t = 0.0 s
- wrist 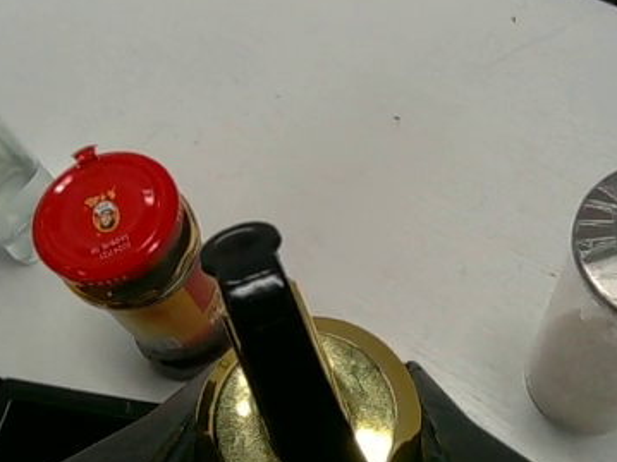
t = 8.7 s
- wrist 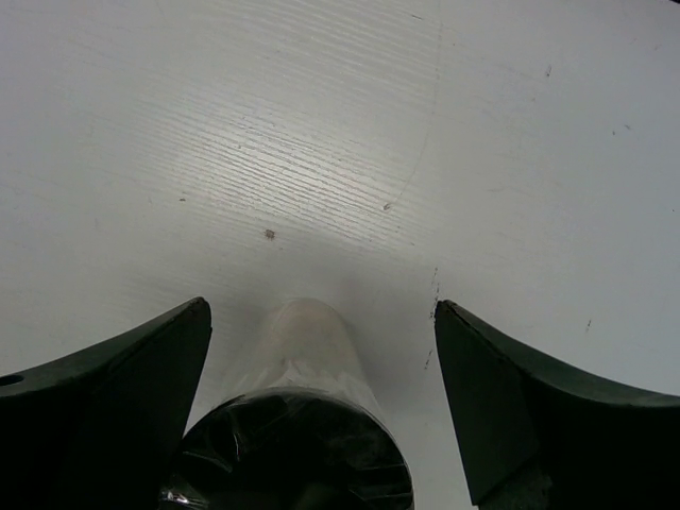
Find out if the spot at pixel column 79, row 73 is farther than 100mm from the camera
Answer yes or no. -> yes
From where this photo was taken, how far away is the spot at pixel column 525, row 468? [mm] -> 78
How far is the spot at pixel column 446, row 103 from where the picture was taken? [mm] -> 254
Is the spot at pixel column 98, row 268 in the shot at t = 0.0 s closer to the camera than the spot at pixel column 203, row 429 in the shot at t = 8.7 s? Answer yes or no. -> no
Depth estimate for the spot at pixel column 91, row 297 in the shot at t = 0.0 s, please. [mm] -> 302
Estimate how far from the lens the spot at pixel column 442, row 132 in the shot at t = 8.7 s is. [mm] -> 256
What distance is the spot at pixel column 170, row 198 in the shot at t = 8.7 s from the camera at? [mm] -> 247
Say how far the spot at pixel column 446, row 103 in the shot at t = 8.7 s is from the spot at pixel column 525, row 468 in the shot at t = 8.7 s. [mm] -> 225
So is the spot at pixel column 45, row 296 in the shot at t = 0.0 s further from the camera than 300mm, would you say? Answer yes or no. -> yes
